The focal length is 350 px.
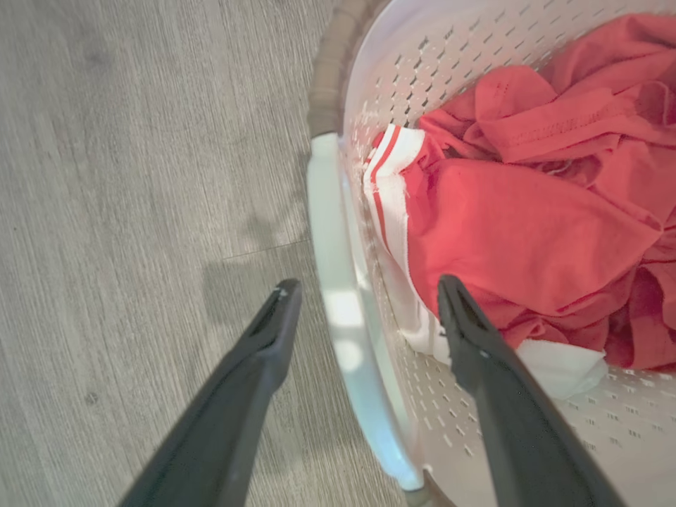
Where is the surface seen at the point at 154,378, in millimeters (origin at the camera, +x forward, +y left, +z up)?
(289, 143, -98)

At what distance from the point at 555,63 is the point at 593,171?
2.74 inches

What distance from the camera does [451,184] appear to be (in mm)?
202

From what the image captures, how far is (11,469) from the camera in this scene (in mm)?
299

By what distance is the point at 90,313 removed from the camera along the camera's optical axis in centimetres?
28.7

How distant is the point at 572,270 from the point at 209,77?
0.288 meters

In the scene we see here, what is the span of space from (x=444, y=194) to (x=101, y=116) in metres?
0.260

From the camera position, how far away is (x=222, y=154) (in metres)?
0.270

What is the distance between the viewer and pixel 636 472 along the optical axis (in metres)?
0.139

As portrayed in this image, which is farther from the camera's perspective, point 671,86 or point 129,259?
point 129,259

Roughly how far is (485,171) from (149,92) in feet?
0.822

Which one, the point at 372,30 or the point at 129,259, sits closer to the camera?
the point at 372,30

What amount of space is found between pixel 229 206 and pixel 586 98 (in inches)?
9.79

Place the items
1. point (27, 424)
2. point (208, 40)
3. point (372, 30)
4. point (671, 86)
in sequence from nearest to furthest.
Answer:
point (372, 30) → point (671, 86) → point (208, 40) → point (27, 424)

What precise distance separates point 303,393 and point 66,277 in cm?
20.4

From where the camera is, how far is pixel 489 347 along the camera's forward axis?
0.231ft

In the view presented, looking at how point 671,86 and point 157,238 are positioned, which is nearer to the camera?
point 671,86

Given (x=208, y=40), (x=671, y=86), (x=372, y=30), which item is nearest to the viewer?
(x=372, y=30)

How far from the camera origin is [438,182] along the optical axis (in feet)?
0.667

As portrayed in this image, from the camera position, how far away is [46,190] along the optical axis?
0.279 metres

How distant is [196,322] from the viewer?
0.283 metres

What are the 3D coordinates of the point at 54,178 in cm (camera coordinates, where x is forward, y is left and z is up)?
(27.8, 21.4, 5.7)

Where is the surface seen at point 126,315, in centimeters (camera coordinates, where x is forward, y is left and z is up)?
(28.6, 16.3, -4.8)
